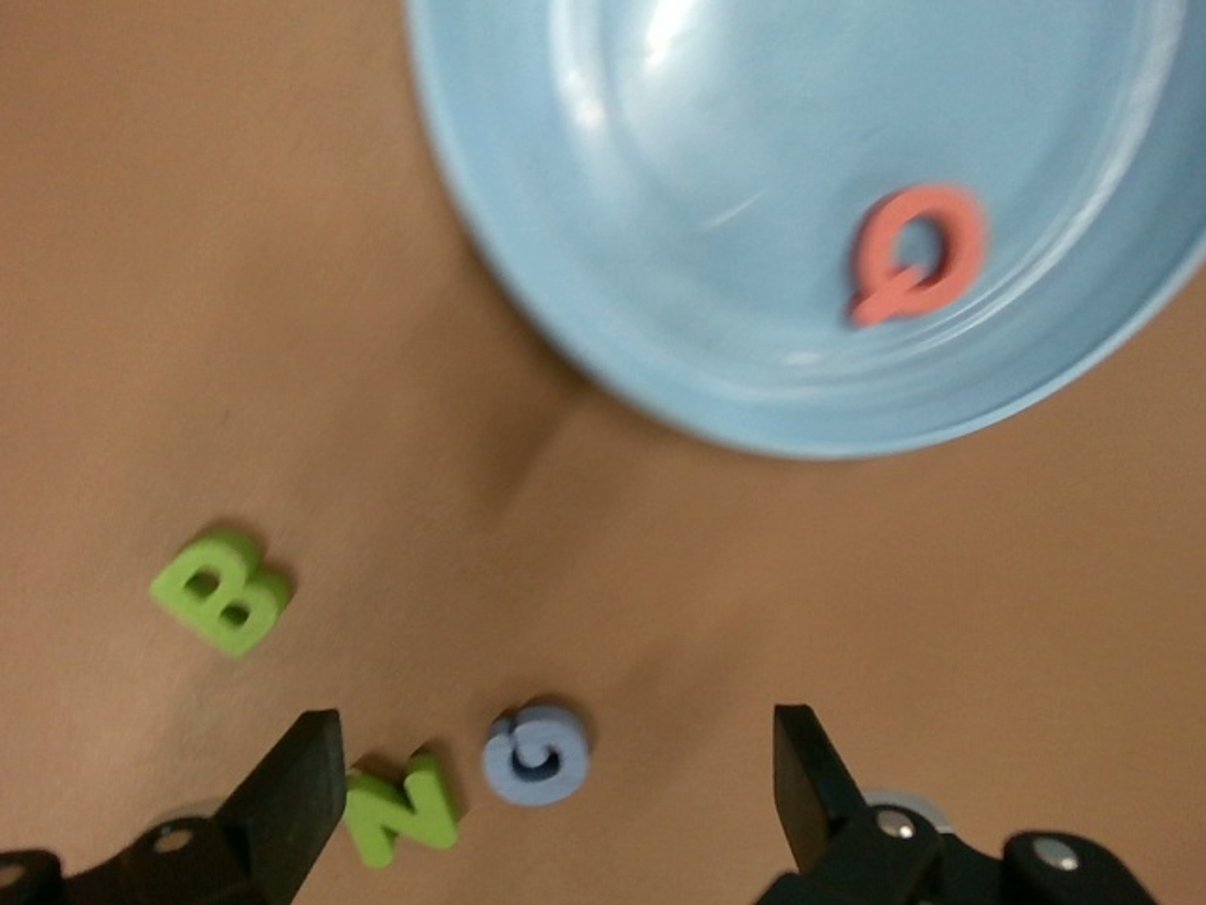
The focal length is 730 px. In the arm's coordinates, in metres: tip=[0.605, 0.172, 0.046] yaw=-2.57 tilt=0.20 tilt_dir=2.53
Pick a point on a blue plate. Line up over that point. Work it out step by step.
Blue plate: pixel (668, 168)
Going straight down, the gripper lands at: (554, 607)
Offset right in the image ≈ 0.031 m
Offset up in the image ≈ 0.119 m
Image right, in the arm's axes = (cos(yaw), sin(yaw)) = (cos(-2.57), sin(-2.57)) = (-0.841, -0.541)
Image up, in the arm's axes = (-sin(yaw), cos(yaw)) = (0.541, -0.841)
Move = offset right × image right + offset up × image up = 0.031 × (-0.841, -0.541) + 0.119 × (0.541, -0.841) = (0.038, -0.117) m
Target = tip + move = (0.605, 0.172) + (0.038, -0.117) = (0.643, 0.055) m
Distance to move = √(0.038² + (-0.117)²) = 0.123 m
Lined up already (within 0.02 m)? 0.123 ≥ 0.02, so no
